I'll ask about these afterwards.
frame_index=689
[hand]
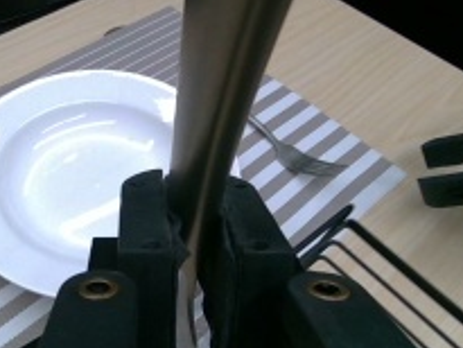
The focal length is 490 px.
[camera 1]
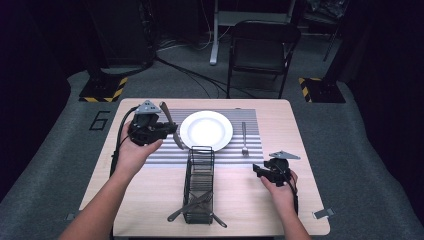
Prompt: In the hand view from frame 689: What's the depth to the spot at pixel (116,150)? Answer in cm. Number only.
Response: 39.7

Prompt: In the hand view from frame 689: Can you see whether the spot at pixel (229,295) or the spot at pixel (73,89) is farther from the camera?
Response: spot at pixel (73,89)

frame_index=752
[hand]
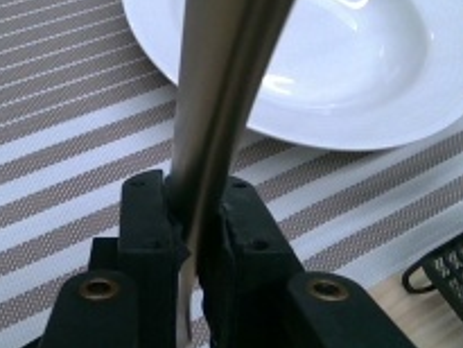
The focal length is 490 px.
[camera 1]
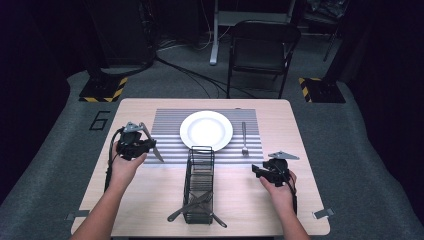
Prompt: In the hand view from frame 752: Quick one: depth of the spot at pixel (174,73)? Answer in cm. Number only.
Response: 24.5

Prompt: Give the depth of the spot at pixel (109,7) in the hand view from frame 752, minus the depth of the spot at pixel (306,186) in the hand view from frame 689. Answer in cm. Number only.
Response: -11.4

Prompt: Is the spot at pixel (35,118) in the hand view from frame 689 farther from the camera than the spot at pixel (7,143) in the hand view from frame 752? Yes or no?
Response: Yes.

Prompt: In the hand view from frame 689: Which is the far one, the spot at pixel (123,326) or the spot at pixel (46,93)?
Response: spot at pixel (46,93)

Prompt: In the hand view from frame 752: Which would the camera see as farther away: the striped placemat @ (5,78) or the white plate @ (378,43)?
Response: white plate

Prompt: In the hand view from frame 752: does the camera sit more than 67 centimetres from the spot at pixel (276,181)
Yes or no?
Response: No.

